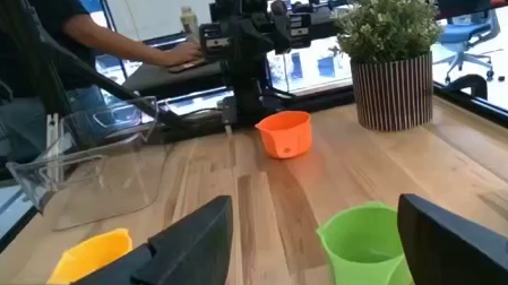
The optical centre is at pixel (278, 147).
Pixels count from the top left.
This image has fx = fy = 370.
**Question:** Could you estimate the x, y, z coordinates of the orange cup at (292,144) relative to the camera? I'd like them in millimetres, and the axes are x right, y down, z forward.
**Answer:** (12, -6, 579)

